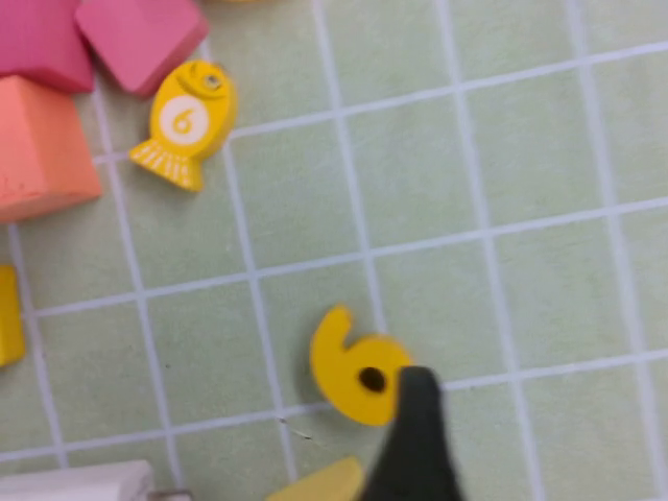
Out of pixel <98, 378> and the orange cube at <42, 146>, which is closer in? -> the orange cube at <42, 146>
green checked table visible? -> yep
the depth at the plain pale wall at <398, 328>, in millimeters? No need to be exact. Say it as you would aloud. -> no plain pale wall in this image
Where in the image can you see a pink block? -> <141, 36>
